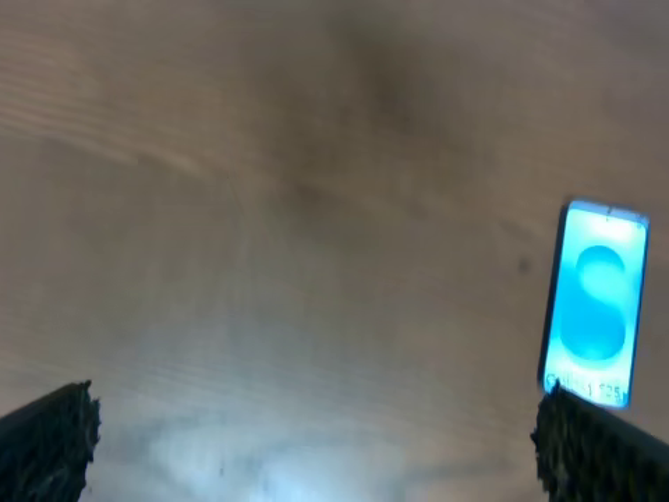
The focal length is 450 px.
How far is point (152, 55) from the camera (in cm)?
37.8
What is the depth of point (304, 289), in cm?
36.4
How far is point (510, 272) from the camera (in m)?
0.379
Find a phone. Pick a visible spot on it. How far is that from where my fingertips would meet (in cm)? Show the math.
Where the fingertips would meet: at (315, 411), depth ≈ 9.5 cm
Phone: at (593, 308), depth ≈ 37.1 cm
Ahead = object depth - fingertip depth = 37.1 - 9.5 = 27.6 cm
Right of the fingertips ≈ 22.6 cm
Down from the fingertips ≈ 1.4 cm
Distance = √(ahead² + right² + down²) = √(27.6² + 22.6² + 1.4²) = 35.7 cm
